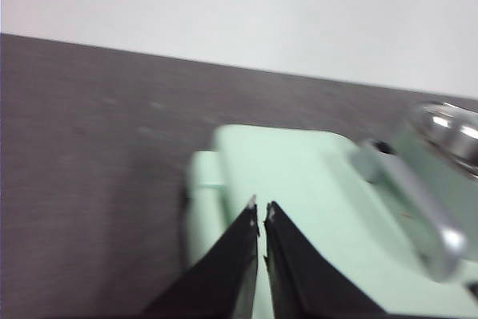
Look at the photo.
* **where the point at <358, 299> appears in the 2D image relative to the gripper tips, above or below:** below
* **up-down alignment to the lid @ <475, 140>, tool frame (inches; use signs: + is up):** -3
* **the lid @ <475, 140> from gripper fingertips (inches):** 13
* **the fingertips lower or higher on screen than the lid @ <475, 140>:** lower
